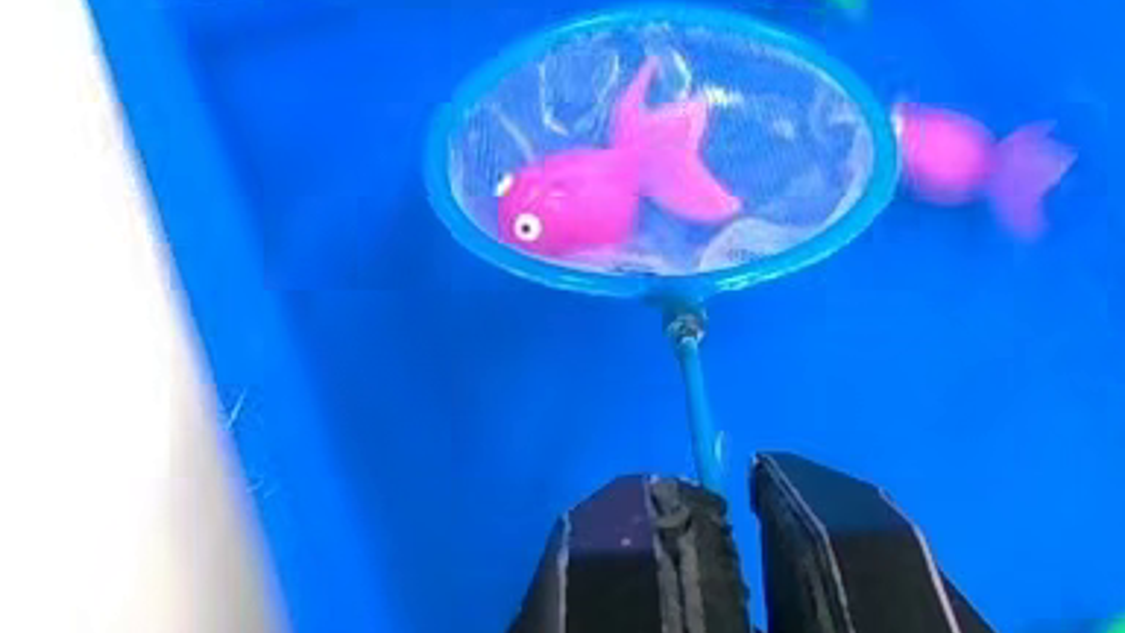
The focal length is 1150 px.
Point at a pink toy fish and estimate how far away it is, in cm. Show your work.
Position in the image: (569, 203)
Endpoints: (500, 202), (700, 136)
Size in pixels = √((700 - 500)² + (202 - 136)²) = 211 px
True size ≈ 3.6 cm
Depth = focal length · true size / size in pixels = 1150 · 3.6 / 211 = 19.6 cm
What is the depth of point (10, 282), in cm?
23.1
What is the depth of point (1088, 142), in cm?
23.7
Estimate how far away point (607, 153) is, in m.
0.191
